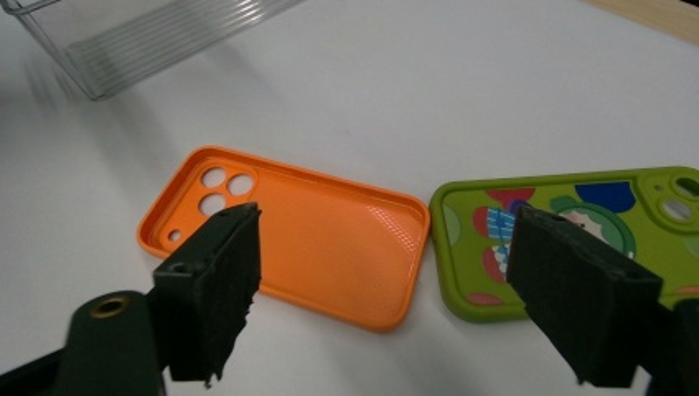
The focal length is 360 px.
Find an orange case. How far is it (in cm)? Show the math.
Pixel: (345, 228)
Opposite edges: (265, 291), (307, 170)
Size in pixels = √((307 - 265)² + (291 - 170)²) = 128 px
Real size ≈ 7.6 cm
Depth = focal length × real size / size in pixels = 360 × 7.6 / 128 = 21.4 cm
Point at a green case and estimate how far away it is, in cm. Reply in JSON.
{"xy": [633, 205], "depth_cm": 18.7}
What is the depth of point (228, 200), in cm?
21.9
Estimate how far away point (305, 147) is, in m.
0.24
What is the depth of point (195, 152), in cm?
23.0
